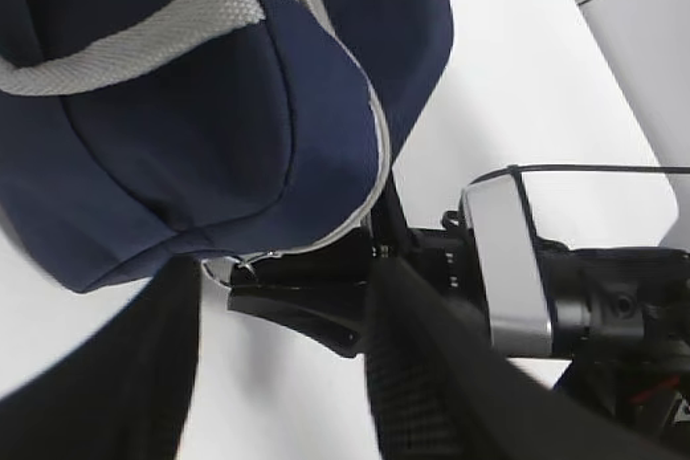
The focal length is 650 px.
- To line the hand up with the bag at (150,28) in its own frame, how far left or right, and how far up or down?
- The gripper should go 0.043 meters left and 0.035 meters up.
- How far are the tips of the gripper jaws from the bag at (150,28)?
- It measures 0.118 meters.
